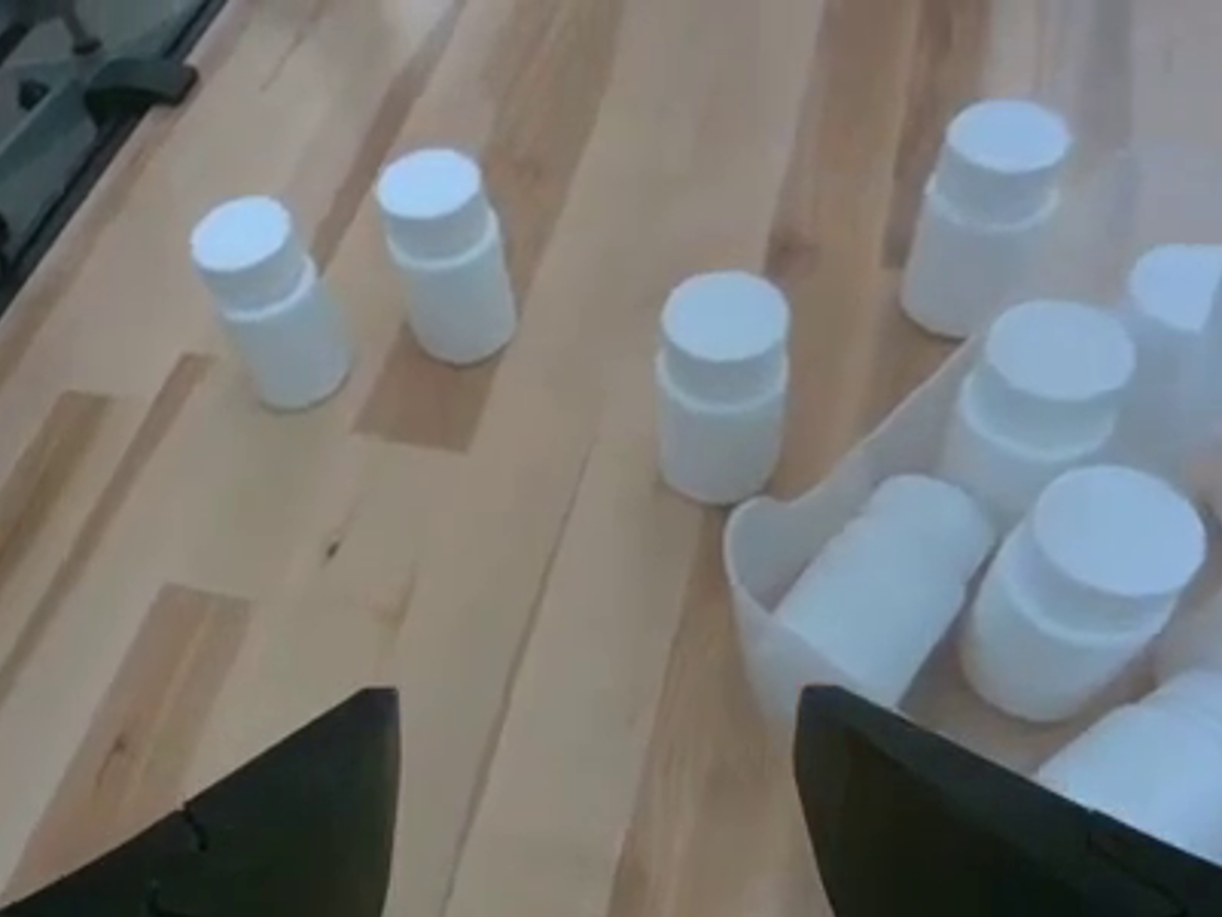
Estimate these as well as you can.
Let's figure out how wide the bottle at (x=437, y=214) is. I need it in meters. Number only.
0.037
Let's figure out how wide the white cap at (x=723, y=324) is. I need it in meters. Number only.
0.035
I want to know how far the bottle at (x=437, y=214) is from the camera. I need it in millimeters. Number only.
323
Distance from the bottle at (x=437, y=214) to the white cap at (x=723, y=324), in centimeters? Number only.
10.5
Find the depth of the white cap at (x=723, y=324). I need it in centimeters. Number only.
28.1
